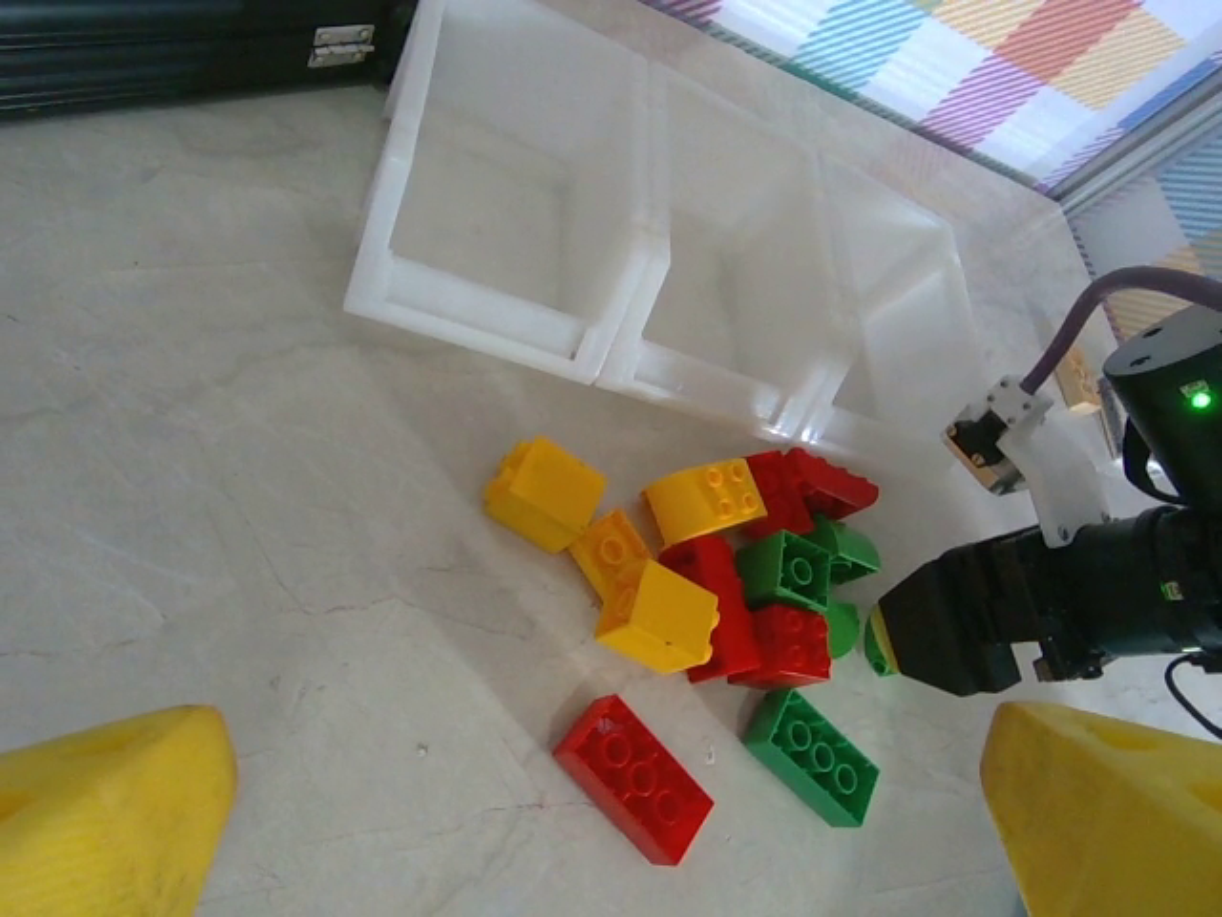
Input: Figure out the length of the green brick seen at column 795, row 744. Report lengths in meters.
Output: about 0.069 meters
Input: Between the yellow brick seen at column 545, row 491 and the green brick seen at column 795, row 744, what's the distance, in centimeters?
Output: about 17.2 centimeters
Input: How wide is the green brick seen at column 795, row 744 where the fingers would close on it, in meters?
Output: about 0.036 meters
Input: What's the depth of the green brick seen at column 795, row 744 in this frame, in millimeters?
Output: about 356 millimeters
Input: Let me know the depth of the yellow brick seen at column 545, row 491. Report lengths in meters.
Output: about 0.323 meters
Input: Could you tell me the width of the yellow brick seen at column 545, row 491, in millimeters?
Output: about 46 millimeters
